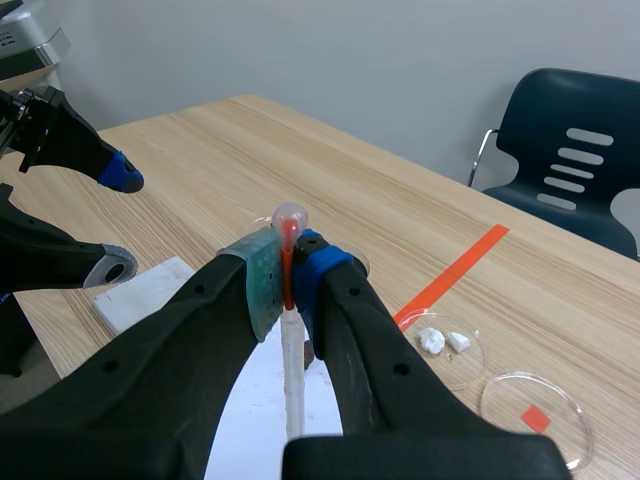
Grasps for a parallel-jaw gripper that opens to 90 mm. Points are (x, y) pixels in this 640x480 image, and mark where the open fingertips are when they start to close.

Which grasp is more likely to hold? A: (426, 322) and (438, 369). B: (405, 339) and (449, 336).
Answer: A

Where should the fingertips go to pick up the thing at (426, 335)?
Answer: [[411, 319], [451, 370]]

